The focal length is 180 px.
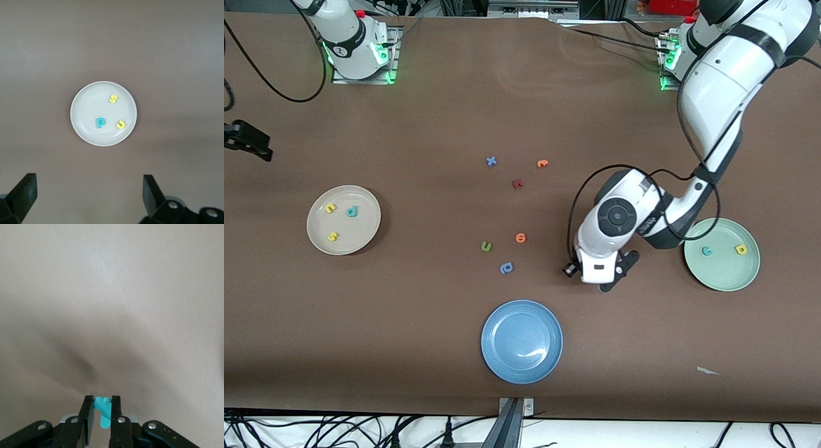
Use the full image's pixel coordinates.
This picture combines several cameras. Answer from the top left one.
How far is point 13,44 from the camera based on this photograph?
0.521m

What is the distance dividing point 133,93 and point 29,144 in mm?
375

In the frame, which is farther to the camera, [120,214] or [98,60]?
[120,214]

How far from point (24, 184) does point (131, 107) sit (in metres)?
0.443

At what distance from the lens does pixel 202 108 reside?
0.567 metres

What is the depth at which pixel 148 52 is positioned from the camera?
534 mm

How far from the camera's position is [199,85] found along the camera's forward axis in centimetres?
55.5

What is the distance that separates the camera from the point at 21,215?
0.383ft

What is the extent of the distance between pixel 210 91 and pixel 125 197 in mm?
440

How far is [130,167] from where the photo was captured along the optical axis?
1.964 feet

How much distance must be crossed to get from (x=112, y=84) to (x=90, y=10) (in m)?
0.220

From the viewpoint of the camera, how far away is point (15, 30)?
515mm

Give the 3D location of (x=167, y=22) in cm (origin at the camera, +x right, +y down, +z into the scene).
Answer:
(15.7, -25.6, 52.0)

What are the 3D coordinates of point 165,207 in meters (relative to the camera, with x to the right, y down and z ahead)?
(0.031, 0.055, 0.104)

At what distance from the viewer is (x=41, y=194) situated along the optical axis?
0.612m

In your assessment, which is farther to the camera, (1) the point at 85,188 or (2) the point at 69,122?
(1) the point at 85,188
